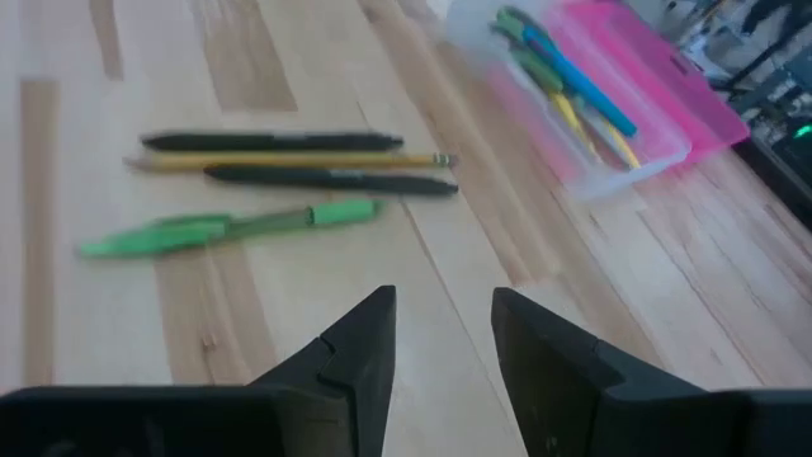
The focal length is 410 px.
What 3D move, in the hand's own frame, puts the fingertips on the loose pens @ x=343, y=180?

4.7 cm left, then 0.1 cm up, then 13.4 cm forward

